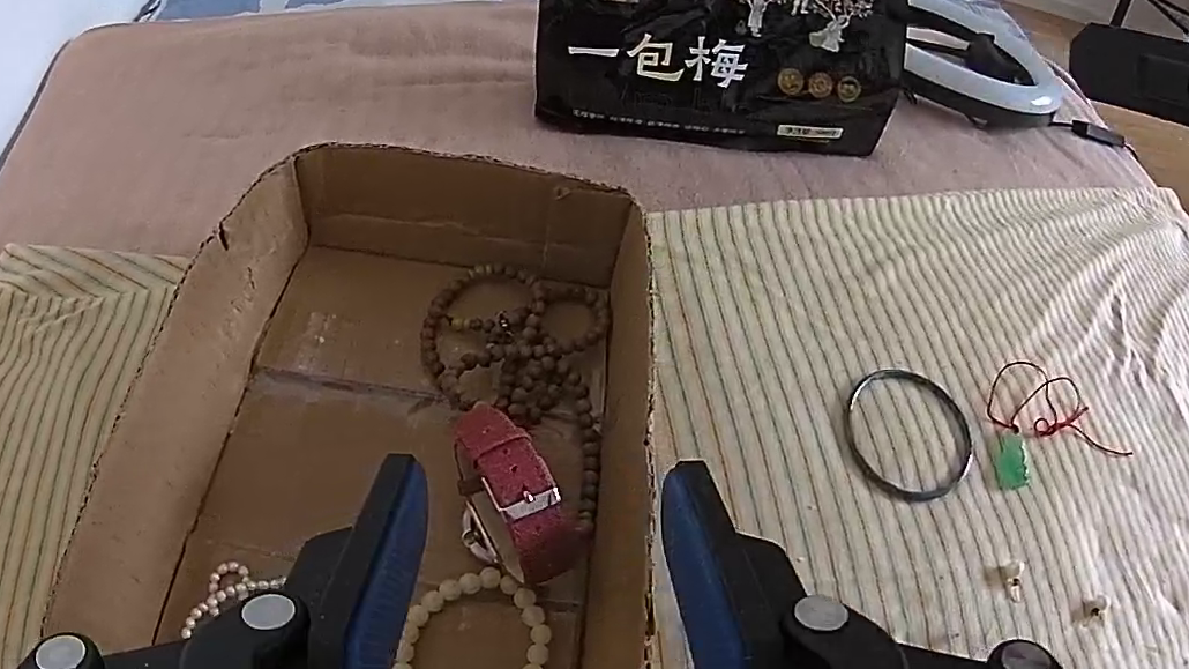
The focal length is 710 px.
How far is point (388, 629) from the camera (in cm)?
8.4
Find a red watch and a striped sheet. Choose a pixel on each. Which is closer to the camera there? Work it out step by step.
Red watch: at (501, 467), depth ~ 21.9 cm
Striped sheet: at (39, 357), depth ~ 29.5 cm
Compare the depths: 21.9 < 29.5
Closer to the camera: red watch
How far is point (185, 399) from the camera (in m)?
0.250
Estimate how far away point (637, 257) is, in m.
0.294
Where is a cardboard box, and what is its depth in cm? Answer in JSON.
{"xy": [277, 388], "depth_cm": 29.3}
